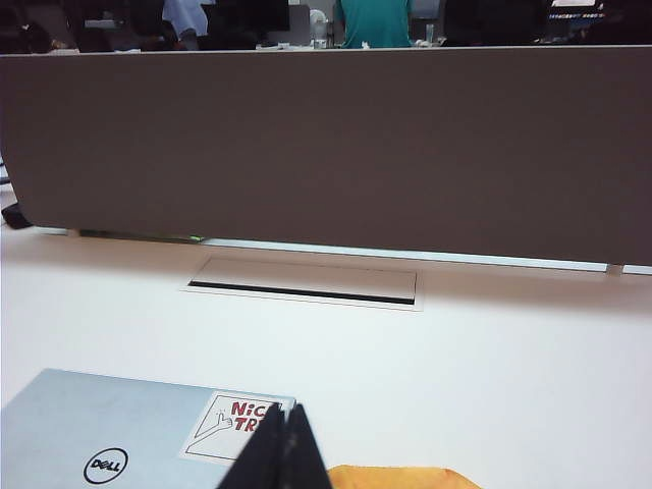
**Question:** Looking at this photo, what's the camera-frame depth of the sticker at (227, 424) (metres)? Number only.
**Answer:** 0.490

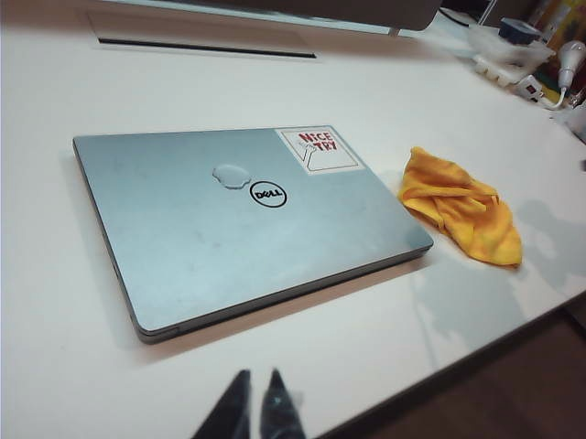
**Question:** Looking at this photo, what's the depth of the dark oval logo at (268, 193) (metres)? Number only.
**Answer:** 0.438

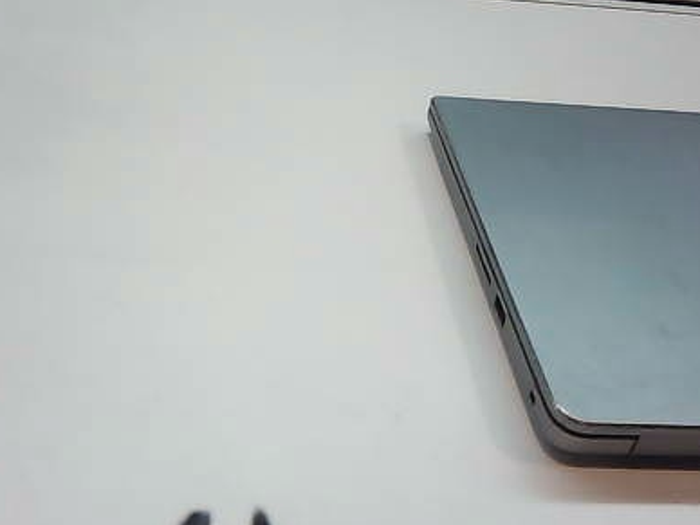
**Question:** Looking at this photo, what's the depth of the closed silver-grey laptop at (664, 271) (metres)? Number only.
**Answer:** 0.340

